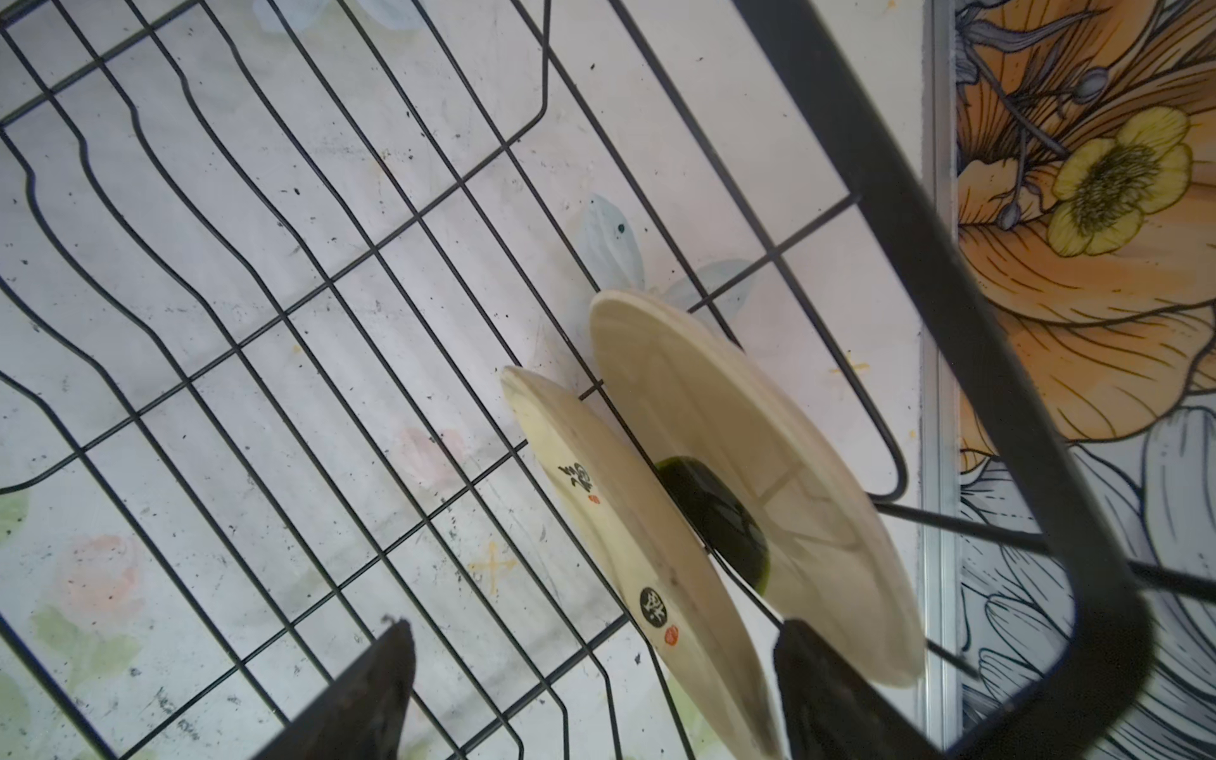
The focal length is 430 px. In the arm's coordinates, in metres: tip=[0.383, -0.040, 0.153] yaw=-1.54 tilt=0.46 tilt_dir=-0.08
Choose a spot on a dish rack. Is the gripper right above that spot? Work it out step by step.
Dish rack: pixel (1095, 676)
Where the gripper would land: (577, 497)
Error right in the image ≈ 0.116 m
Error up in the image ≈ -0.009 m
Image right, in the arm's axes = (cos(yaw), sin(yaw)) = (cos(-1.54), sin(-1.54)) = (0.031, -1.000)
Image up, in the arm's axes = (-sin(yaw), cos(yaw)) = (1.000, 0.031)
Move = error right * image right + error up * image up = 0.116 * (0.031, -1.000) + (-0.009) * (1.000, 0.031) = (-0.005, -0.116) m
Goal = tip + move = (0.383, -0.040) + (-0.005, -0.116) = (0.378, -0.156) m
Length of the move = sqrt((-0.005)^2 + (-0.116)^2) = 0.116 m
Lined up (within 0.02 m)? 0.116 >= 0.02, so no
